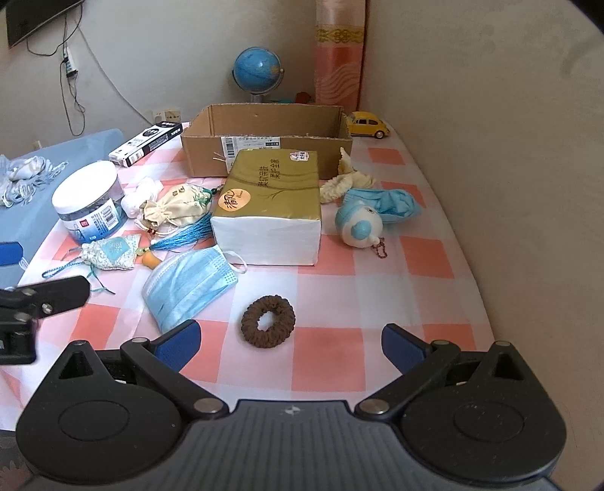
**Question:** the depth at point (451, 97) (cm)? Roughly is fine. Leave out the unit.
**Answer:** 29

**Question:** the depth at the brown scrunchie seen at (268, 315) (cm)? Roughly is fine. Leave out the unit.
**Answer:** 23

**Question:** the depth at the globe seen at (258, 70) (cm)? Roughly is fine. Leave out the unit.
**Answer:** 94

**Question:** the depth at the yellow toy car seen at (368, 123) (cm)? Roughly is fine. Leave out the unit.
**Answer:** 47

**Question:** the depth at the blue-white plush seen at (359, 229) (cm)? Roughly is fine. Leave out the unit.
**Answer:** 26

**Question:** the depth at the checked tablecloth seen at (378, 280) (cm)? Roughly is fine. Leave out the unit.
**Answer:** 26

